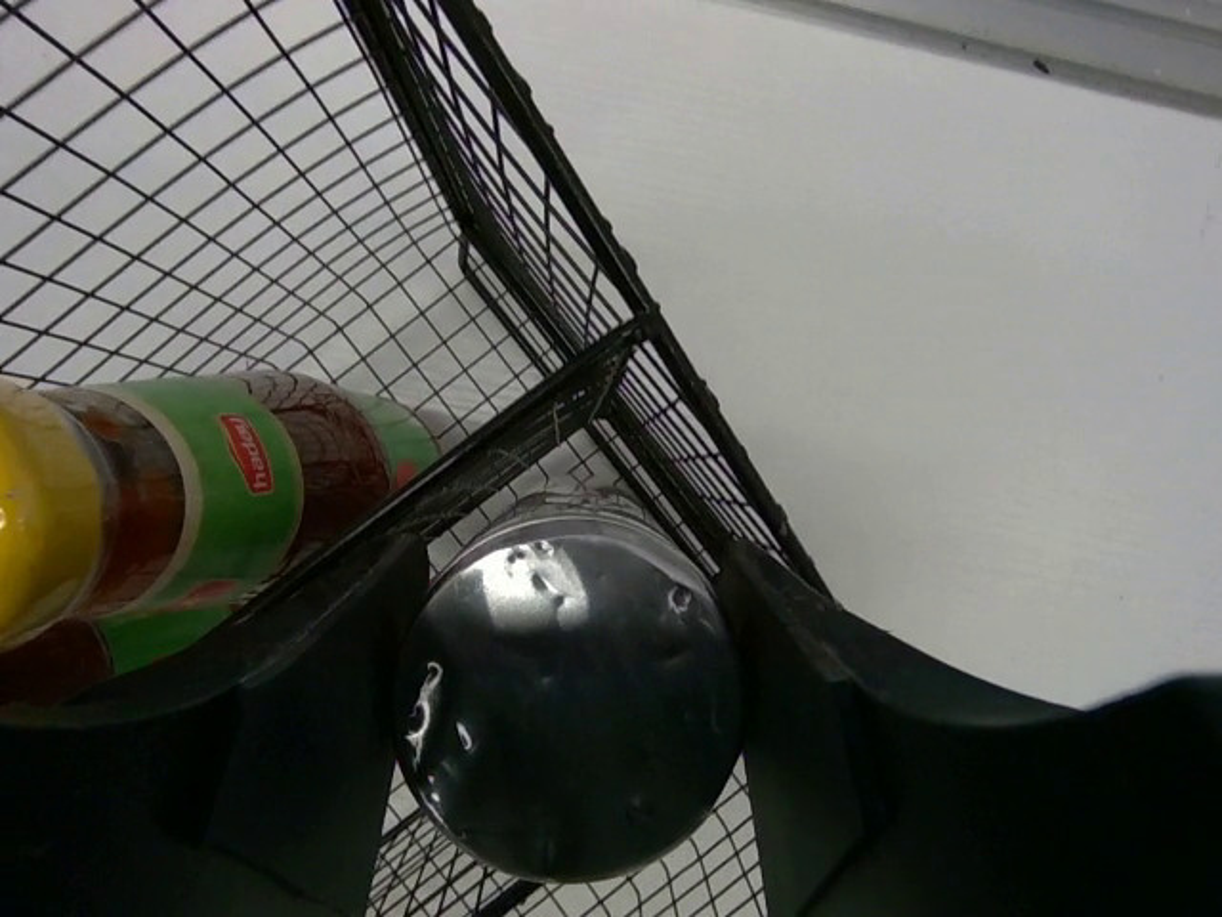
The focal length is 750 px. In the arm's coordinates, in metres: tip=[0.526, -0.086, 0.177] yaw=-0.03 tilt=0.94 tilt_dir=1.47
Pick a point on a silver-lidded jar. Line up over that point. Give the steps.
Silver-lidded jar: pixel (569, 707)
Spot straight below the gripper: (575, 555)
Error right in the picture ≈ -0.002 m
Error up in the picture ≈ -0.019 m
Picture right, in the arm's axes = (cos(yaw), sin(yaw)) = (cos(-0.03), sin(-0.03)) = (1.000, -0.030)
Picture up, in the arm's axes = (-sin(yaw), cos(yaw)) = (0.030, 1.000)
Move = error right × picture right + error up × picture up = -0.002 × (1.000, -0.030) + (-0.019) × (0.030, 1.000) = (-0.003, -0.019) m
Goal = tip + move = (0.526, -0.086) + (-0.003, -0.019) = (0.523, -0.105) m
Distance to move = √((-0.003)² + (-0.019)²) = 0.019 m
Lined up before the move (within 0.02 m)? 0.019 < 0.02, so yes
